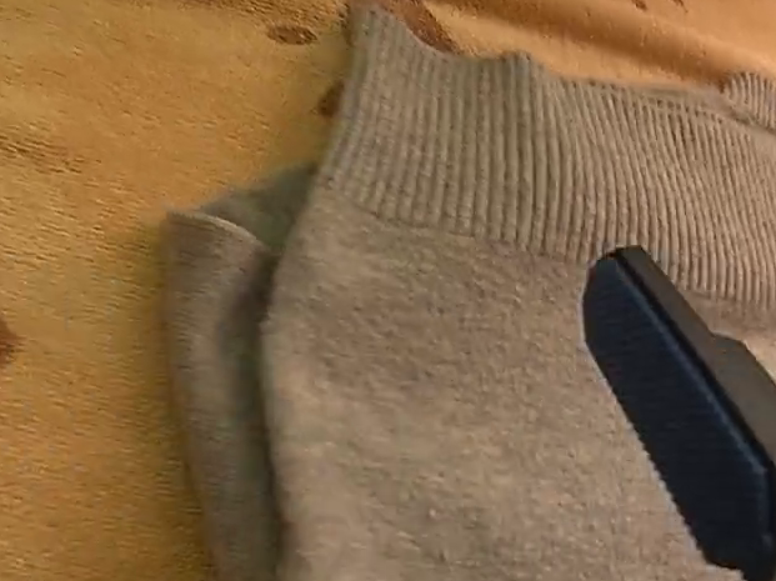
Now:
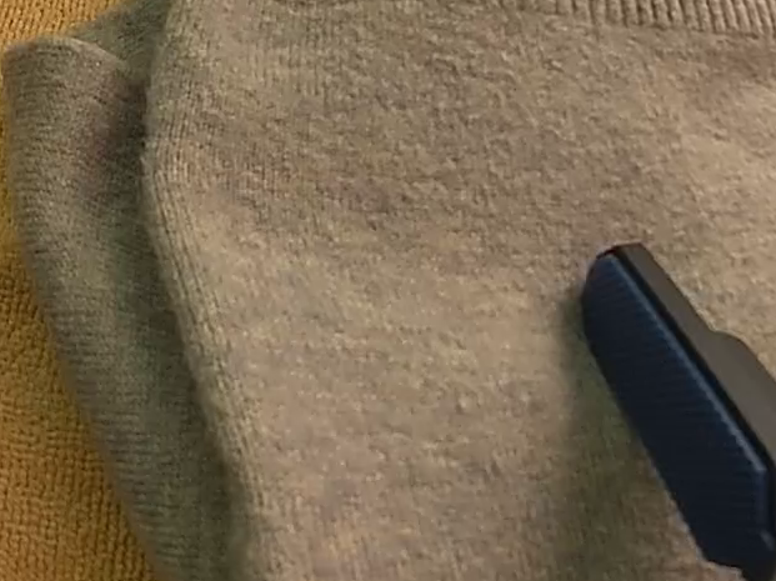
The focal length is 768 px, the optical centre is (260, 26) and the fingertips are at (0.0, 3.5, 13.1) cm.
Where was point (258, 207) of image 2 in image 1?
[331, 365]
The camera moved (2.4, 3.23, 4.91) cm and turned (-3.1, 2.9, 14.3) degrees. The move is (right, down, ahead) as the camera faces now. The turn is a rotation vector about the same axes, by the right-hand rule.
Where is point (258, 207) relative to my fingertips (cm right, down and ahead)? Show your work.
Match in image 1: (331, 365)
Lens distortion: too large to triangulate
Depth ≈ 10.0 cm
Right of the camera = (x − centre x) × depth ÷ focal length = (258 − 260) × 10.0 ÷ 768 = 0.0 cm
Down from the camera = (y − centre y) × depth ÷ focal length = (207 − 26) × 10.0 ÷ 768 = 2.4 cm
From the fingertips = (right, down, depth) − fingertips = (0.0, 2.4, 10.0) − (0.0, 3.5, 13.1) = (0.0, -1.1, -3.1) cm
Is that point where the fingertips would close? no
